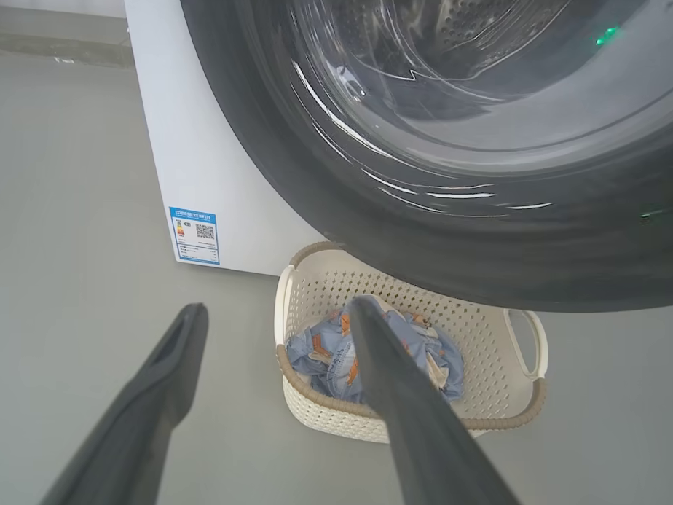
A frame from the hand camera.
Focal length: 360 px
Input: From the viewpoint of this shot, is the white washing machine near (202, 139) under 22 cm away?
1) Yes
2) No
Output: 2) No
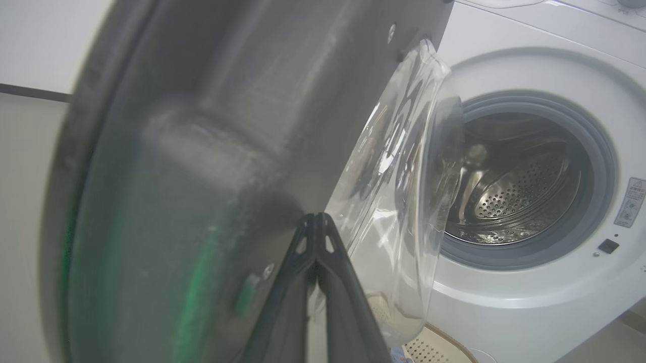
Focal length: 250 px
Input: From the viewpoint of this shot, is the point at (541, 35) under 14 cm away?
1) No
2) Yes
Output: 1) No
